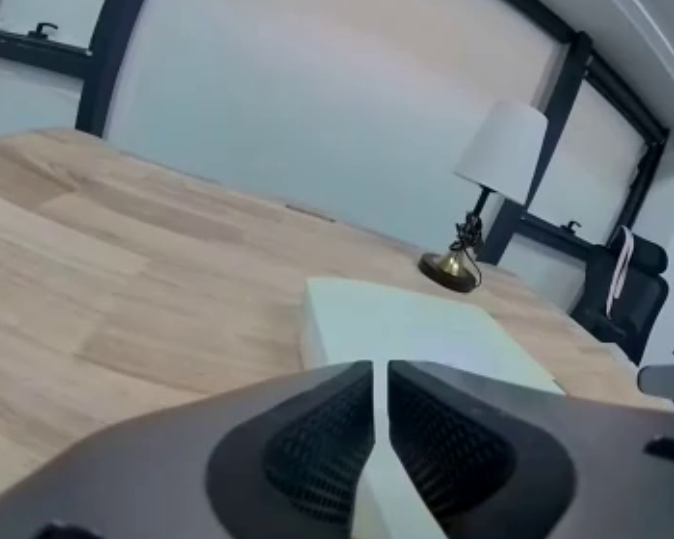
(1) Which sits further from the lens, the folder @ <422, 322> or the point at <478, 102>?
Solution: the point at <478, 102>
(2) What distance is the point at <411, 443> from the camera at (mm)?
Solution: roughly 97 millimetres
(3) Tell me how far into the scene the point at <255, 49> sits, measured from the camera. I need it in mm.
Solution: roughly 779 millimetres
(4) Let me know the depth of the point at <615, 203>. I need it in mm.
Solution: roughly 1132 millimetres
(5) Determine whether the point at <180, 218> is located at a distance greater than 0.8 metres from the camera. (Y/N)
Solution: N
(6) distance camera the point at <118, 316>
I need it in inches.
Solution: roughly 8.8 inches
